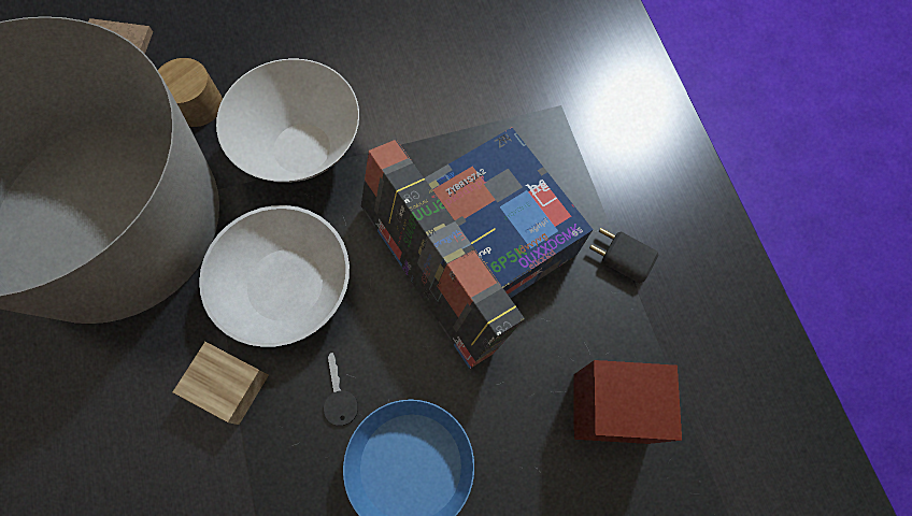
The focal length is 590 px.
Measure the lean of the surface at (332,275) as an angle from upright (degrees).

48 degrees

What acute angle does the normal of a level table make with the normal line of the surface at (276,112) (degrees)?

53 degrees

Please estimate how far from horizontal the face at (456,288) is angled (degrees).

76 degrees

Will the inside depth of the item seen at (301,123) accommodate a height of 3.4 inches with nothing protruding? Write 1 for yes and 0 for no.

0

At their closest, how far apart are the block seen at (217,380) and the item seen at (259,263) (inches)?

0.5 inches

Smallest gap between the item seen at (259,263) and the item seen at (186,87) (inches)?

5.1 inches

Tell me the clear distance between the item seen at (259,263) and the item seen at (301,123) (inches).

0.8 inches

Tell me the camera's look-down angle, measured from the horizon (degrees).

71 degrees

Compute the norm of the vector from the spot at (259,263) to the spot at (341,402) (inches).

5.7 inches

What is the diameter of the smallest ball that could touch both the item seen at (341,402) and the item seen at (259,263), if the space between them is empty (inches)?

1.0 inches

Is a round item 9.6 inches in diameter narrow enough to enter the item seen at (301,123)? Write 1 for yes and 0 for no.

0

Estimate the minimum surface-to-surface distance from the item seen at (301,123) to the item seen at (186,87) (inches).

1.5 inches

